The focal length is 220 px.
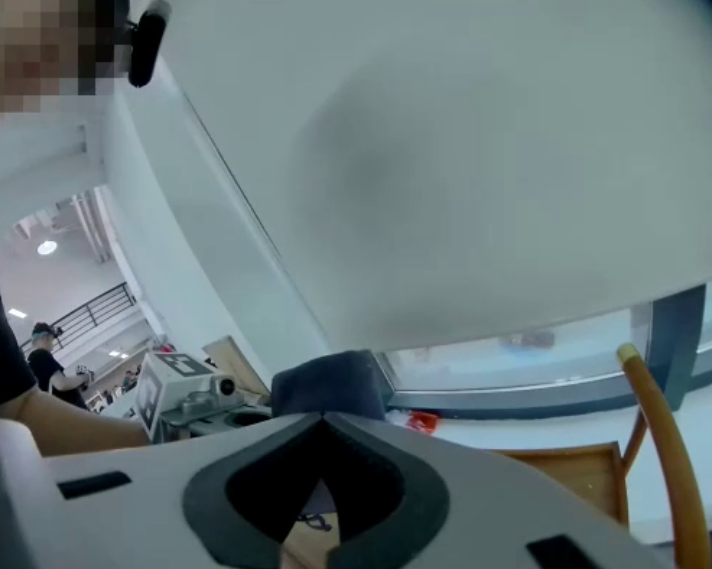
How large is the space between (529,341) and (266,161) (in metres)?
1.041

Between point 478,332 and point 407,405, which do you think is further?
point 407,405

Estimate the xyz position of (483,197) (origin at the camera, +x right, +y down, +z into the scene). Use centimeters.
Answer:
(20.7, -14.4, 32.8)

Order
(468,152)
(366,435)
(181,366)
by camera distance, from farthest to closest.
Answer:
(468,152) → (181,366) → (366,435)

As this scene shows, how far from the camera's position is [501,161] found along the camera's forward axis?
29.1cm

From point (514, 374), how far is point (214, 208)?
109.1 centimetres

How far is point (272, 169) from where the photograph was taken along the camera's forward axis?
0.533 m

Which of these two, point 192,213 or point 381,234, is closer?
point 381,234

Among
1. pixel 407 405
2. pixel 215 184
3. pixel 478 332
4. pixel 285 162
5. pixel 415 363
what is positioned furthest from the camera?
pixel 415 363

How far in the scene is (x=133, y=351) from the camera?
3918 mm

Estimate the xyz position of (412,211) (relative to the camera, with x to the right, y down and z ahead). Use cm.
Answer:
(10.6, -13.7, 40.1)

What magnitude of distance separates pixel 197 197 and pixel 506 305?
2.712ft

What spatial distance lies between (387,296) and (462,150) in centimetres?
32.2

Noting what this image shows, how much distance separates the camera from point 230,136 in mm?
556

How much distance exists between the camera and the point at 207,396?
16.5cm

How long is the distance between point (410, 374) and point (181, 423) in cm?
91.2

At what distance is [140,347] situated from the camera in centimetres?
404.2

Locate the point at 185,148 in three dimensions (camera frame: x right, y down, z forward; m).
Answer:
(-0.552, -0.482, 0.549)

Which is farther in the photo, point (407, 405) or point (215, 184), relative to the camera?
point (407, 405)

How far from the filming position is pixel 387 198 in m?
0.416

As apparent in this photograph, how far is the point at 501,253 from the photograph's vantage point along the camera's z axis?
34.3cm

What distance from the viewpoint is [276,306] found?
62.5cm

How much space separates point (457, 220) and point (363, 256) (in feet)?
0.695
